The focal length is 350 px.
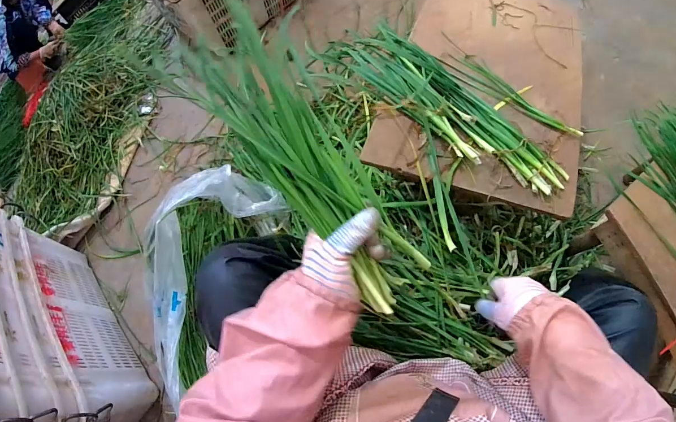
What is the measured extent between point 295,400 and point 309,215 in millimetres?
182

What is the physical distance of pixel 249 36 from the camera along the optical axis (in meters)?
1.070

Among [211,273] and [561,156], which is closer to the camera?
[211,273]

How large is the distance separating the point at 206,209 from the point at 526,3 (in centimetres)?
87.9

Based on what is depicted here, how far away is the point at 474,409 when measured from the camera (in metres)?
0.322

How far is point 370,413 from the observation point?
0.350 meters

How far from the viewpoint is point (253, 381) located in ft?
0.996

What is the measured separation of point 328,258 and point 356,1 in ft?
3.701

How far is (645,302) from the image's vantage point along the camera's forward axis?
317mm

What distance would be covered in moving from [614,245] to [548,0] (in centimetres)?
57.1

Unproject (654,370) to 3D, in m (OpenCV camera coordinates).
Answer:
(0.839, 0.470, 0.582)

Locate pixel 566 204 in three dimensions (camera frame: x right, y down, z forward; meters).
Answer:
(0.342, -0.007, 0.443)

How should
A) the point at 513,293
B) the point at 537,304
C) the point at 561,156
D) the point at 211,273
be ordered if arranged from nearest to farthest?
the point at 537,304 → the point at 513,293 → the point at 211,273 → the point at 561,156

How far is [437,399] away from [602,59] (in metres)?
1.230

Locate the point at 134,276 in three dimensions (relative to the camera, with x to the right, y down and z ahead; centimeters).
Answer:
(-66.8, 21.1, 97.3)

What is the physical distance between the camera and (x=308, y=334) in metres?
0.309

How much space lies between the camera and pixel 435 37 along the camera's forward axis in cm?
57.1

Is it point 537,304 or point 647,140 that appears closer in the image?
point 537,304

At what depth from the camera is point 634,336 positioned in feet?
1.013

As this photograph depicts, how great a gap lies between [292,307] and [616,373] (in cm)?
33.2

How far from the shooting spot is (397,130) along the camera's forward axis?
53.2cm

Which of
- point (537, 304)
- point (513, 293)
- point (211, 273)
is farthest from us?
point (211, 273)
